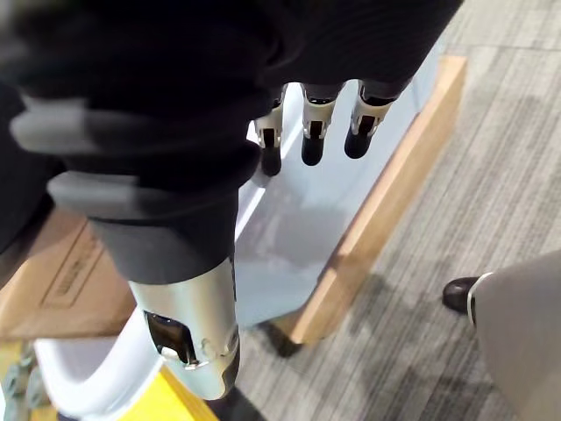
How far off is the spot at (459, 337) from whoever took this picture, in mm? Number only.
472
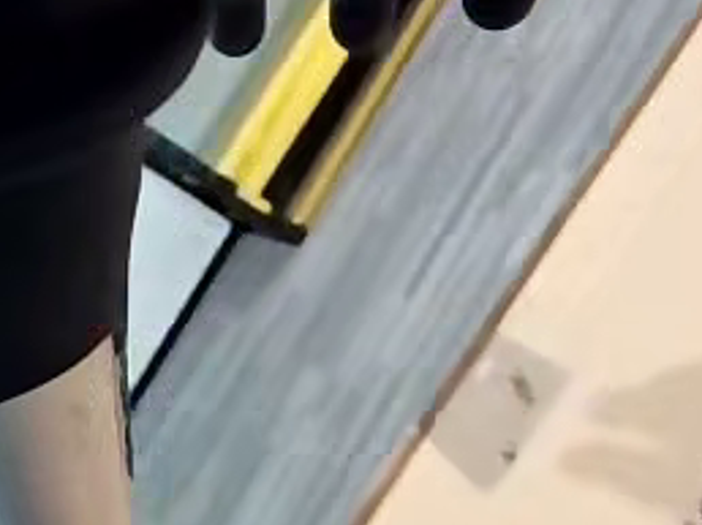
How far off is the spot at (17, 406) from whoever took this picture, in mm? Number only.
67
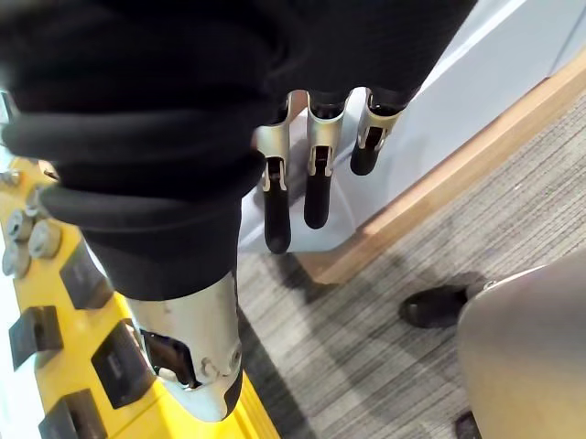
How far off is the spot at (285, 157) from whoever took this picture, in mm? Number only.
122
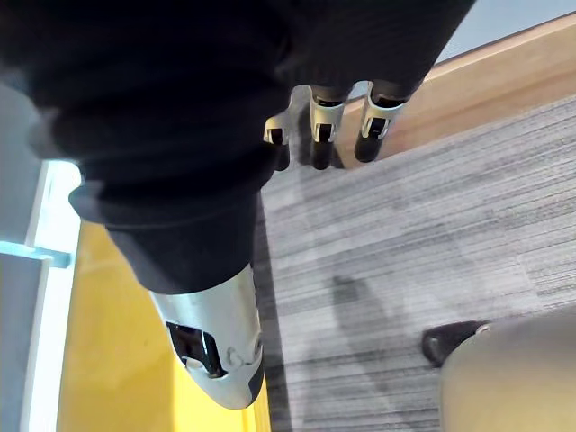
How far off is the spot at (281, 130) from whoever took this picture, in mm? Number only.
136
